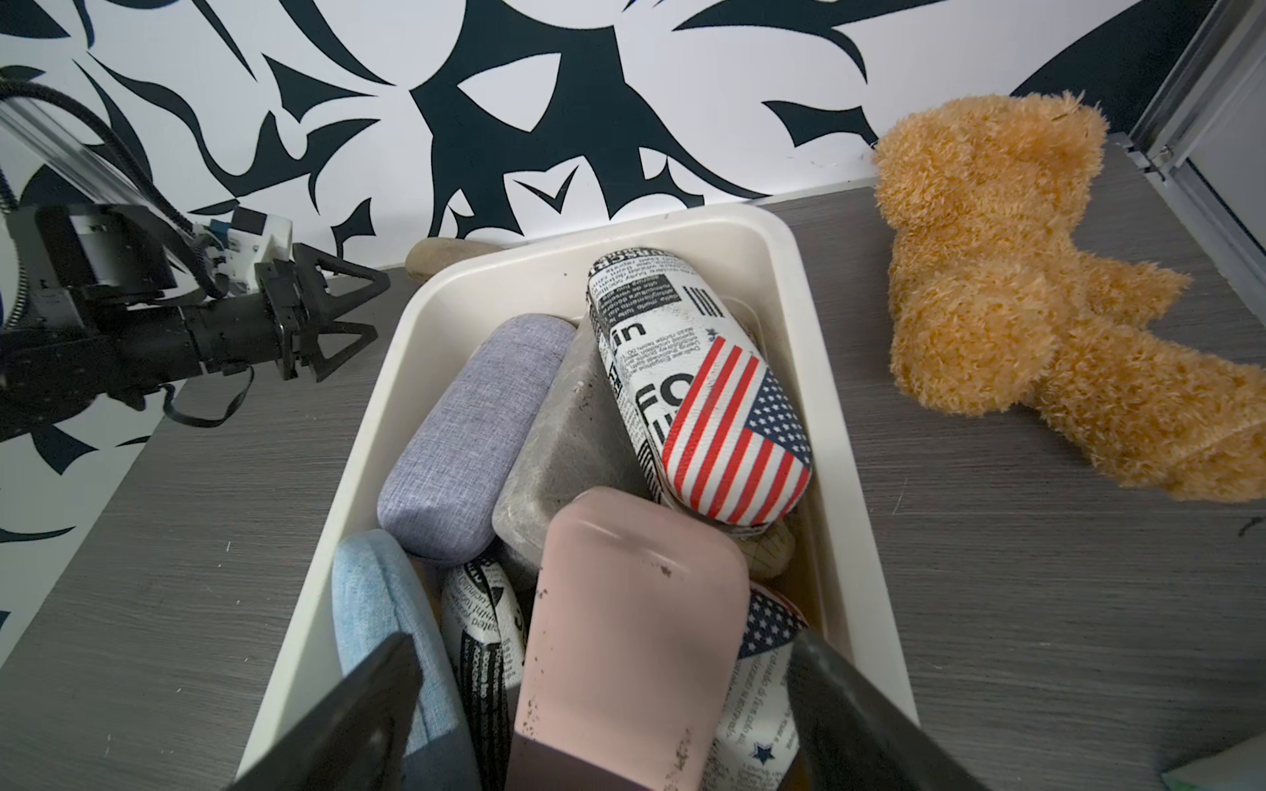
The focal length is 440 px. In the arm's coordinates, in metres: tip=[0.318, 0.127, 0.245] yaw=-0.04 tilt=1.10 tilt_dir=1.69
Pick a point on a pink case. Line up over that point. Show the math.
Pink case: at (637, 569)
Spot straight below the gripper: (664, 676)
Gap right in the image ≈ -0.003 m
Gap up in the image ≈ 0.026 m
Image right, in the arm's axes = (cos(yaw), sin(yaw)) = (cos(-0.04), sin(-0.04)) = (0.999, -0.040)
Image up, in the arm's axes = (-sin(yaw), cos(yaw)) = (0.040, 0.999)
Move = gap right · image right + gap up · image up = -0.003 · (0.999, -0.040) + 0.026 · (0.040, 0.999) = (-0.002, 0.026) m
Goal = tip + move = (0.318, 0.127) + (-0.002, 0.026) = (0.316, 0.153) m
Length of the move = √((-0.002)² + 0.026²) = 0.026 m
Already lined up (within 0.02 m)? 0.026 ≥ 0.02, so no
